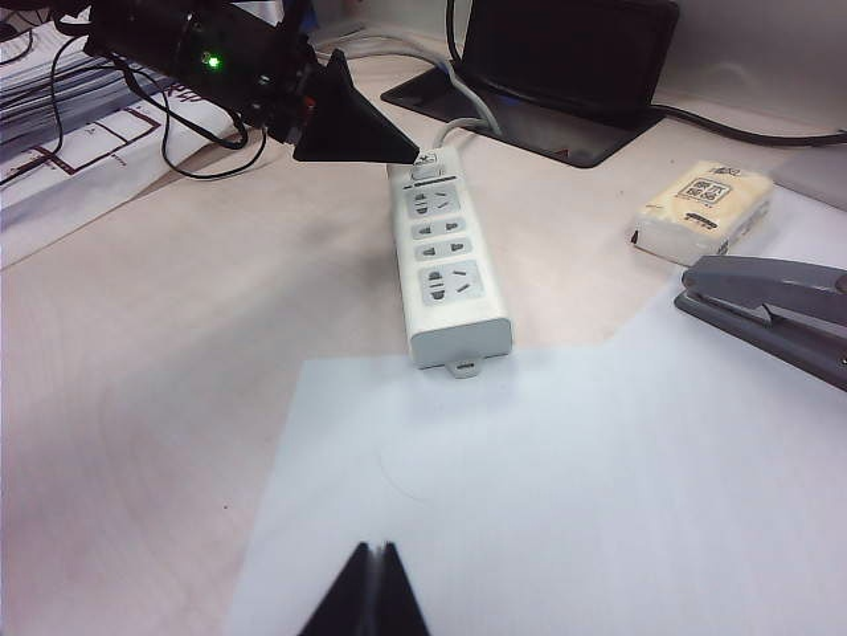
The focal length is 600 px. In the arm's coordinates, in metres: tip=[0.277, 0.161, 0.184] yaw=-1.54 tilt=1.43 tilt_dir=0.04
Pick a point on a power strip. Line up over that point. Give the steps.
Power strip: at (457, 318)
Where the gripper would land: below the image
Error right in the image: about 0.006 m
Error up in the image: about 0.193 m
Image right, in the arm's axes = (cos(yaw), sin(yaw)) = (cos(-1.54), sin(-1.54)) = (0.031, -1.000)
Image up, in the arm's axes = (-sin(yaw), cos(yaw)) = (1.000, 0.031)
Move = error right * image right + error up * image up = 0.006 * (0.031, -1.000) + 0.193 * (1.000, 0.031) = (0.193, 0.000) m
Target = tip + move = (0.277, 0.161) + (0.193, 0.000) = (0.470, 0.161) m
Distance to move = sqrt(0.193^2 + 0.000^2) = 0.193 m
Lined up to begin with (within 0.02 m)? 0.193 >= 0.02, so no
